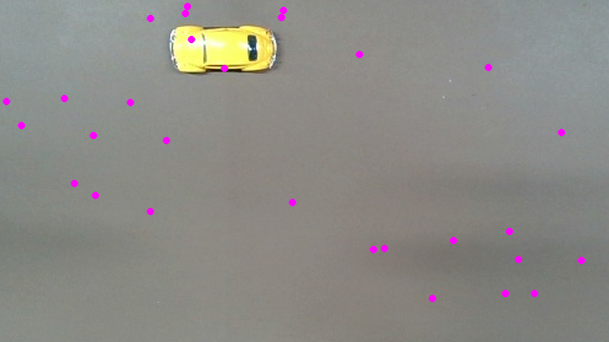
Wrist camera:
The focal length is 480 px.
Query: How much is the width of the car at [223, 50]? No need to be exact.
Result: About 43 millimetres across.
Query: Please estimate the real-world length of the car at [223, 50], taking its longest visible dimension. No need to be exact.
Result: About 113 millimetres, I think.
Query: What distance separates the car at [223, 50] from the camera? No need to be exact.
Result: I'd estimate 485 millimetres.
